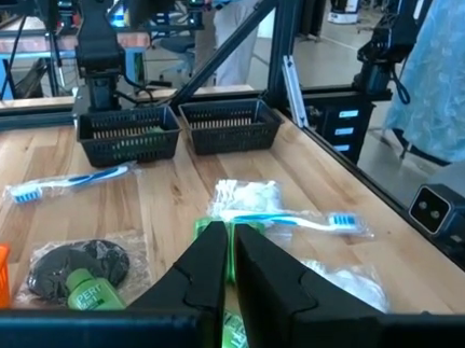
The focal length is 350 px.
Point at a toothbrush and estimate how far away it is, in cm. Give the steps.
Position in the image: (26, 192)
Opposite edges: (12, 196), (130, 166)
Apparent span = sqrt((130 - 12)**2 + (196 - 166)**2) = 122 px
Actual span ~ 16.5 cm
Distance from the camera = focal length * actual span / apparent span = 350 * 16.5 / 122 = 47.3 cm
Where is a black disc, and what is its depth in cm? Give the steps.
Position in the image: (98, 255)
Opposite edges: (28, 285), (127, 254)
Apparent span = sqrt((127 - 28)**2 + (285 - 254)**2) = 104 px
Actual span ~ 9.7 cm
Distance from the camera = focal length * actual span / apparent span = 350 * 9.7 / 104 = 32.6 cm
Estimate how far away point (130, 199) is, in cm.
46.7
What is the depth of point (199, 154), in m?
0.58
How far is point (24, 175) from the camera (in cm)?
51.9
